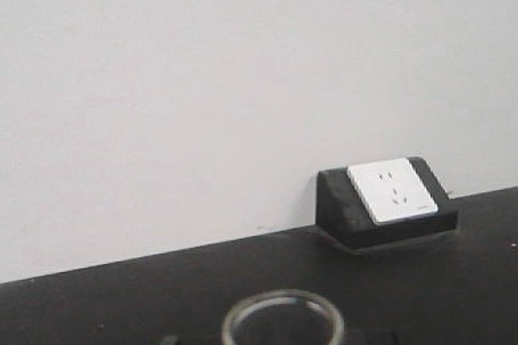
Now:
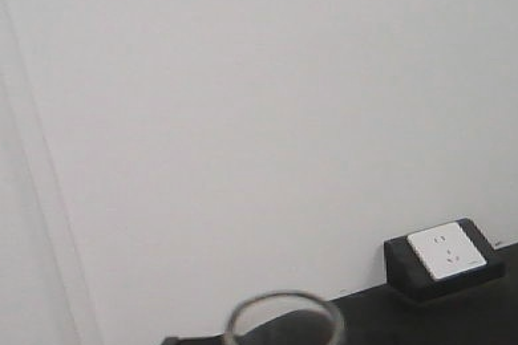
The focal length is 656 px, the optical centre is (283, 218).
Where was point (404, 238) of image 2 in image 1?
[343, 170]
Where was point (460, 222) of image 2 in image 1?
[410, 159]
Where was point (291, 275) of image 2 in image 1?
[197, 200]
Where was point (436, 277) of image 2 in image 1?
[377, 221]
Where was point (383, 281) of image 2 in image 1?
[310, 221]
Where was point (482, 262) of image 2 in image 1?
[433, 207]
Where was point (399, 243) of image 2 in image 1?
[336, 175]
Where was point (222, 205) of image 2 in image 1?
[113, 93]
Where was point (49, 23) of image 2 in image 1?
out of view
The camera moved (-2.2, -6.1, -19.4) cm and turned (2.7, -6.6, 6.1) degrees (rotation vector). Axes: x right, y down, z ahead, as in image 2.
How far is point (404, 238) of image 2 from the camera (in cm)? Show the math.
Match in image 1: (343, 170)
Lens distortion: small
Without the rotation = (343, 170) rotated by (-2.7, 6.6, -6.1) degrees = (416, 190)
Parallax in y = 190 - 238 = -48 px
Pixels from centre = 190 - 218 = -28 px
Depth = (focal length * move down - pixels from centre * move ahead) / parallax = (656 * (-6.1) - (-28) * (-19.4)) / (-48) = (-4001.6 - 543.2) / (-48) = -4544.8 / (-48) = 94.7 cm
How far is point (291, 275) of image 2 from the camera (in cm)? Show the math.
Match in image 1: (197, 200)
Lens distortion: small
Without the rotation = (197, 200) rotated by (-2.7, 6.6, -6.1) degrees = (273, 236)
Parallax in y = 236 - 275 = -39 px
Pixels from centre = 236 - 218 = 18 px
Depth = (focal length * move down - pixels from centre * move ahead) / parallax = (656 * (-6.1) - 18 * (-19.4)) / (-39) = (-4001.6 - (-349.2)) / (-39) = -3652.4 / (-39) = 93.7 cm
